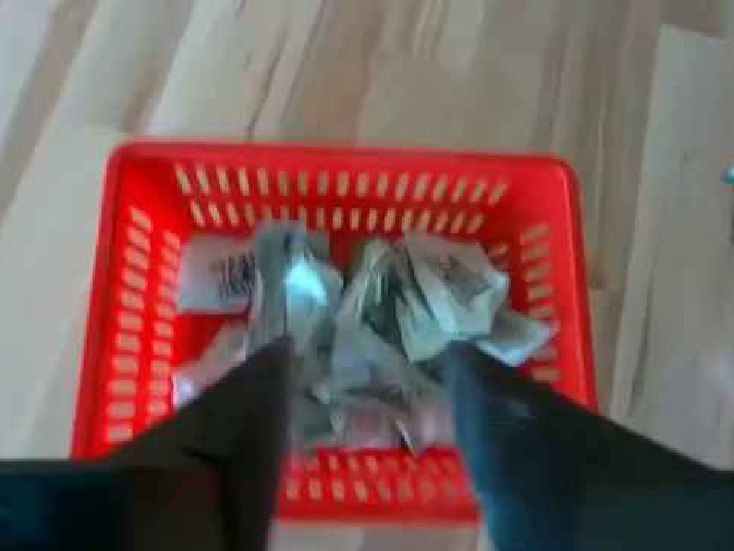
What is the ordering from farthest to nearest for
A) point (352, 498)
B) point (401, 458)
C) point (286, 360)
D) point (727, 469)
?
1. point (727, 469)
2. point (401, 458)
3. point (352, 498)
4. point (286, 360)

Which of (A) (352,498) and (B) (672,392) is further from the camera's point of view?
(B) (672,392)

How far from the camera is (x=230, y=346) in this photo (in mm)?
190

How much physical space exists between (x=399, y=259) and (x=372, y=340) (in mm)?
31

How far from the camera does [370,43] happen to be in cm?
24.0

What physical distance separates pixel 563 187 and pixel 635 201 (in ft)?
0.304

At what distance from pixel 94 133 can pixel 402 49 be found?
0.490 feet

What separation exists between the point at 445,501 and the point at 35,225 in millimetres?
196

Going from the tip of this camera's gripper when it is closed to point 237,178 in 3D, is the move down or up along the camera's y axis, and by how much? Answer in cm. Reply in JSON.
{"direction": "up", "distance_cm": 5.4}

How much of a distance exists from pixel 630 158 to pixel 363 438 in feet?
0.596

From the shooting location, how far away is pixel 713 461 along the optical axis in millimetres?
213

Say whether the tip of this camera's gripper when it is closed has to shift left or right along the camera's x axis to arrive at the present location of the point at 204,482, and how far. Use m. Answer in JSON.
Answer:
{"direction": "left", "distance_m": 0.020}

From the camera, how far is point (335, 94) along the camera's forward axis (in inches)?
9.13

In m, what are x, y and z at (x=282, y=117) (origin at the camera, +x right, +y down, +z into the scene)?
(-0.039, -0.073, 0.226)

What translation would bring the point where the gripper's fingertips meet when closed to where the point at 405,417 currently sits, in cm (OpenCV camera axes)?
(1.1, 3.1, 6.9)

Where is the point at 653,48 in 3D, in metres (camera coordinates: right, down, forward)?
(0.143, -0.114, 0.258)

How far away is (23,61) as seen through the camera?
0.218 metres

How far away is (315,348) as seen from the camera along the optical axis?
0.548ft

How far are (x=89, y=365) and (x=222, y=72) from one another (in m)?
0.150

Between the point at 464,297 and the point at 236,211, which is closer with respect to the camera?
the point at 464,297

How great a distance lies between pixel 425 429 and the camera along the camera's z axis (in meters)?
0.181

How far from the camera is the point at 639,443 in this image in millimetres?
67

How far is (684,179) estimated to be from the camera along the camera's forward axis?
242 millimetres

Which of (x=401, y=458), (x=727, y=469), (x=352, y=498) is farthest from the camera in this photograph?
(x=727, y=469)

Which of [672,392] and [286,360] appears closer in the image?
[286,360]

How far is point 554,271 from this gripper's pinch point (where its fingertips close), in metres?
0.084

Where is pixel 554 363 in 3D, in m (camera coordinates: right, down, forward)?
(0.059, 0.028, 0.161)
